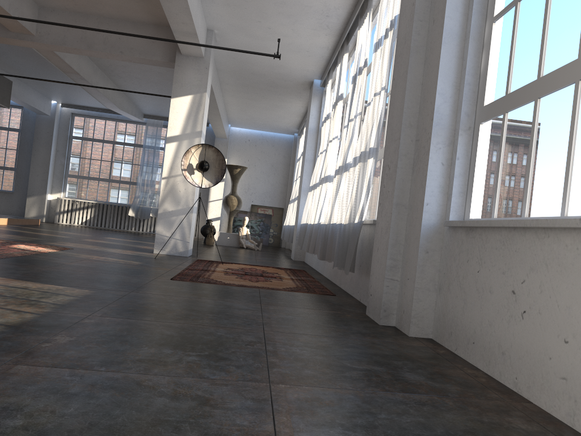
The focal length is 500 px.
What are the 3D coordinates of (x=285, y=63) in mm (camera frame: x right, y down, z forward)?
(-540, -3322, 10078)

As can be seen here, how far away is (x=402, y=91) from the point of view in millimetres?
4116

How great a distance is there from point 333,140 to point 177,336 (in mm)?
5872

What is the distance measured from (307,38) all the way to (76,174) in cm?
1154

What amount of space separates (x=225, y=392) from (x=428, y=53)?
3.08 meters

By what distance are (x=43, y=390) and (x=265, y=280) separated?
4.53m

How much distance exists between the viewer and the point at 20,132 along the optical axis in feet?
55.0

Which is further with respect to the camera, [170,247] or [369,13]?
[170,247]

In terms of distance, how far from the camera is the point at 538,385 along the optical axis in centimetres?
233

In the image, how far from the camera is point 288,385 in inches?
86.6

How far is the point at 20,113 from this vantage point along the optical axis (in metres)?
16.7

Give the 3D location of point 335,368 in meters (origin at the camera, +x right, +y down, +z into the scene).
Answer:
(0.12, 0.71, 2.57)

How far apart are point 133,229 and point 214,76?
793 centimetres

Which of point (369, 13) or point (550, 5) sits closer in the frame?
point (550, 5)

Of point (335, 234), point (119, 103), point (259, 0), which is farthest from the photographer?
point (119, 103)

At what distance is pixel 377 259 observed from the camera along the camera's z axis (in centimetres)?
430

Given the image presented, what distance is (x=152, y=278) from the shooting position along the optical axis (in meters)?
5.30

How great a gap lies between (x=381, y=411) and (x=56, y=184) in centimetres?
1752

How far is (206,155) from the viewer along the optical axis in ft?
27.5

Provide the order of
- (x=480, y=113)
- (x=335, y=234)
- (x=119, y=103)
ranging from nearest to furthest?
(x=480, y=113)
(x=335, y=234)
(x=119, y=103)

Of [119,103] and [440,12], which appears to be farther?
[119,103]

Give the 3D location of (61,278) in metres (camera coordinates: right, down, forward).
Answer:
(-2.29, 0.45, 4.59)

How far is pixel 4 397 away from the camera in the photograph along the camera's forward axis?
5.66ft
